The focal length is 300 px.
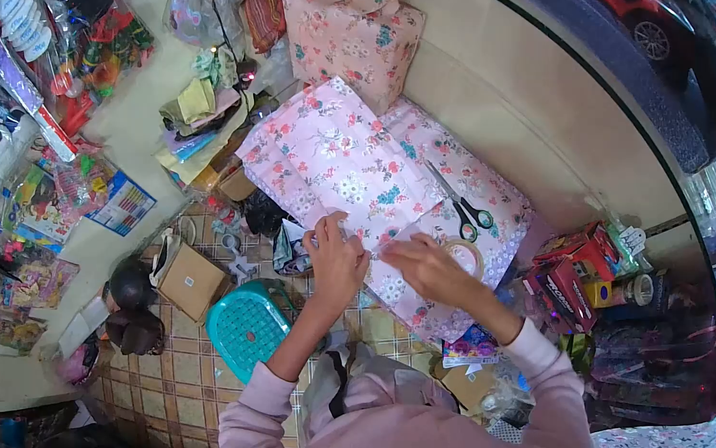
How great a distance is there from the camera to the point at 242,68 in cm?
87.4

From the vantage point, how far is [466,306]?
0.38 meters

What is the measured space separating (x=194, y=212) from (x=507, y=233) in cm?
155.9

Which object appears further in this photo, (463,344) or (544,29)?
(463,344)

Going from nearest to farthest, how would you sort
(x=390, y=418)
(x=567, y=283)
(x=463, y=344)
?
(x=390, y=418), (x=567, y=283), (x=463, y=344)

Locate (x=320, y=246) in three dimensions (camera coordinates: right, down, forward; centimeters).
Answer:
(-5.3, 3.2, 41.7)

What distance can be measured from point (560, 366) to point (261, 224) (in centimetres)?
114.6

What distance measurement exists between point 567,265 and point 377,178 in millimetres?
357

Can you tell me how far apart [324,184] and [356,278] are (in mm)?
160

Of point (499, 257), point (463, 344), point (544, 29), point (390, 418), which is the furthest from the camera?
point (463, 344)

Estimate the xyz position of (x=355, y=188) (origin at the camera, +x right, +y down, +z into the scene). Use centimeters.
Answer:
(-0.3, -5.7, 47.3)

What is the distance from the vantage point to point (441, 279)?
0.38 meters

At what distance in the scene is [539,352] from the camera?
1.131 ft

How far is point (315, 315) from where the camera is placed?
38.7 cm

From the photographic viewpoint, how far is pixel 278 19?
0.43 metres

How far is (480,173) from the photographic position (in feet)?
1.73

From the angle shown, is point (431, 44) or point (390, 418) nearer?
point (390, 418)

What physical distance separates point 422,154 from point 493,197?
0.522 ft

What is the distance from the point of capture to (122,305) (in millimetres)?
1130

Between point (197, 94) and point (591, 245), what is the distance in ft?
3.73

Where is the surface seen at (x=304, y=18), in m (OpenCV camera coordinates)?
(-0.082, -0.331, 0.383)

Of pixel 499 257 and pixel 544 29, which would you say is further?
pixel 499 257

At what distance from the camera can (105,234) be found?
981 millimetres
